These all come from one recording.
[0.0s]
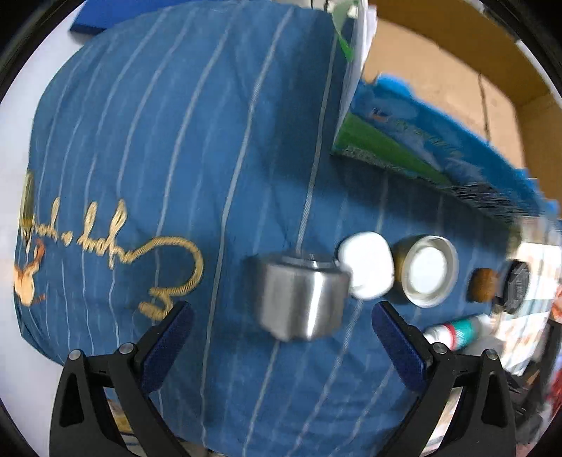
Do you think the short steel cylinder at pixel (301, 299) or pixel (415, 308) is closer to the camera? The short steel cylinder at pixel (301, 299) sits closer.
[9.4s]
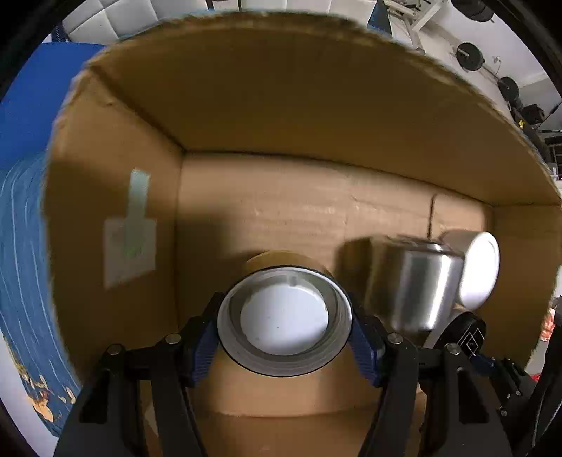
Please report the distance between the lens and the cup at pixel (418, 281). Close to 96 millimetres.
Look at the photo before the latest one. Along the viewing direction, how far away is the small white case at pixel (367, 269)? Somewhere near 143 millimetres.
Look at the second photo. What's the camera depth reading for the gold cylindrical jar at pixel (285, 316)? 100 millimetres or so.
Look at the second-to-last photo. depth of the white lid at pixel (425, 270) About 130 millimetres from the camera.
